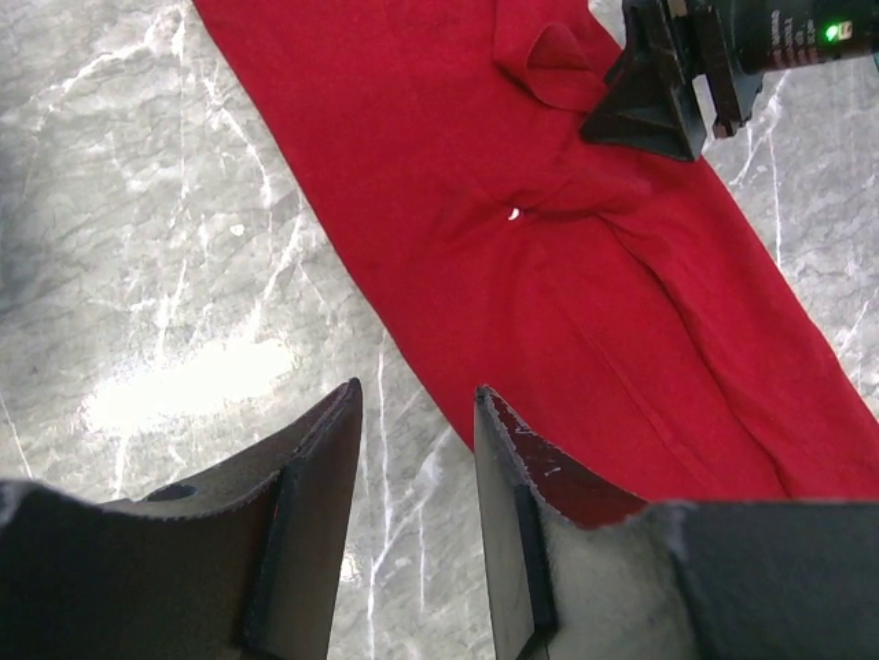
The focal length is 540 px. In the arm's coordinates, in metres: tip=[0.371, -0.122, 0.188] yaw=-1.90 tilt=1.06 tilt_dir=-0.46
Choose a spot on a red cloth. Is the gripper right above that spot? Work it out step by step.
Red cloth: pixel (629, 315)
Going straight down, the gripper lands at: (359, 409)
Gap right in the picture: about 0.174 m
Gap up in the picture: about 0.065 m
Picture right, in the arm's axes = (cos(yaw), sin(yaw)) = (cos(-1.90), sin(-1.90)) = (-0.323, -0.946)
Picture up, in the arm's axes = (-sin(yaw), cos(yaw)) = (0.946, -0.323)
Move = gap right * picture right + gap up * picture up = 0.174 * (-0.323, -0.946) + 0.065 * (0.946, -0.323) = (0.005, -0.186) m
New position = tip + move = (0.371, -0.122) + (0.005, -0.186) = (0.376, -0.308) m
Length of the move = sqrt(0.005^2 + (-0.186)^2) = 0.186 m
Lined up (within 0.02 m)? 0.186 >= 0.02, so no
